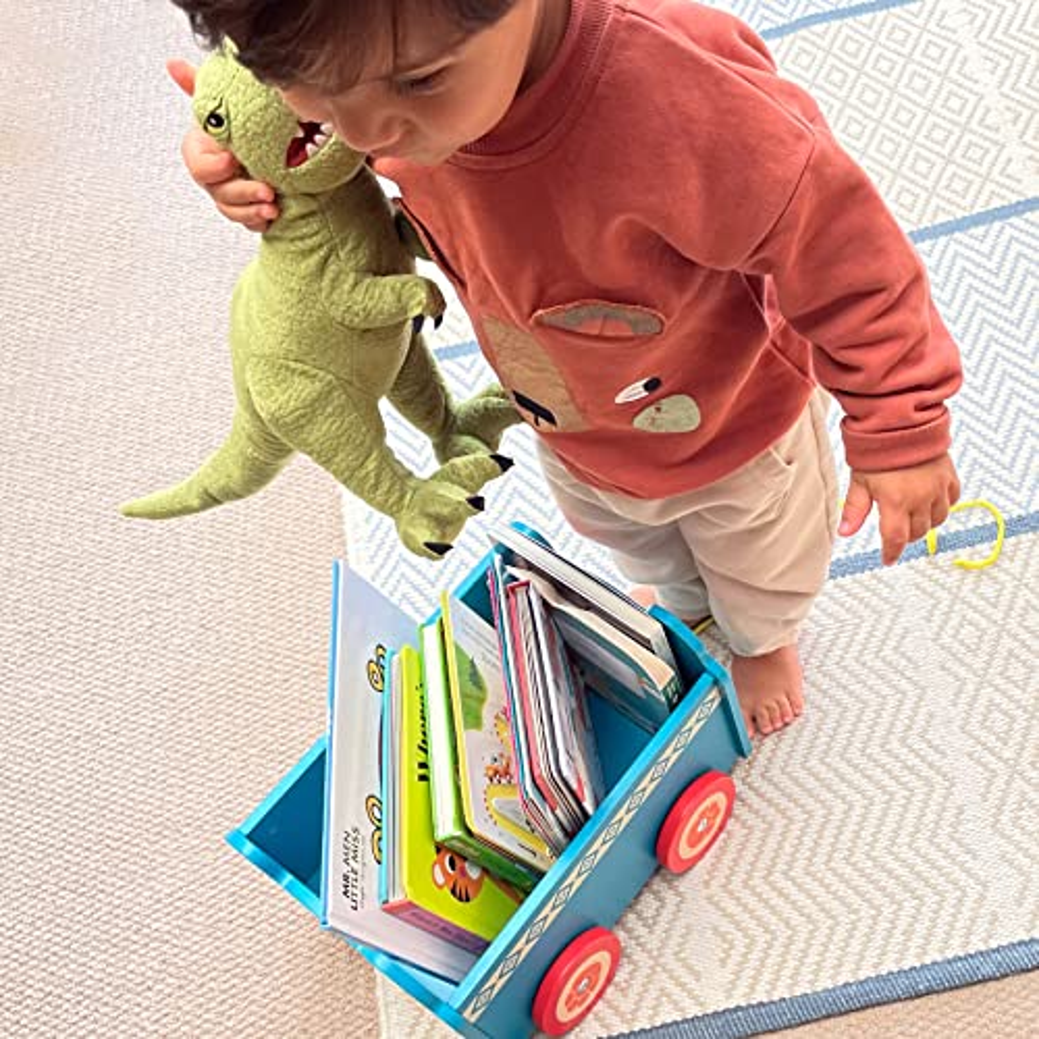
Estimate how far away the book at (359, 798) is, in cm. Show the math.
Edges: (340, 562), (409, 964)
Actual span ≈ 26.9 cm
Span in pixels = √((409 − 340)² + (964 − 562)²) = 408 px
Focal length ≈ 1330 px
Depth = focal length × actual span / span in pixels = 1330 × 26.9 / 408 = 87.7 cm
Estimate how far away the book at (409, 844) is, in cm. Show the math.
Edges: (390, 657), (504, 928)
Actual span ≈ 20.3 cm
Span in pixels = √((504 − 390)² + (928 − 657)²) = 294 px
Depth = focal length × actual span / span in pixels = 1330 × 20.3 / 294 = 91.8 cm
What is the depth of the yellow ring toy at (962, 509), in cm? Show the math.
Edges: (925, 536), (1006, 536)
Actual span ≈ 7.0 cm
Span in pixels = 1006 − 925 = 81 px
Depth = focal length × actual span / span in pixels = 1330 × 7.0 / 81 = 114.9 cm
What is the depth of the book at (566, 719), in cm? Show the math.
Edges: (534, 589), (582, 824)
Actual span ≈ 17.5 cm
Span in pixels = √((582 − 534)² + (824 − 589)²) = 240 px
Depth = focal length × actual span / span in pixels = 1330 × 17.5 / 240 = 97.0 cm
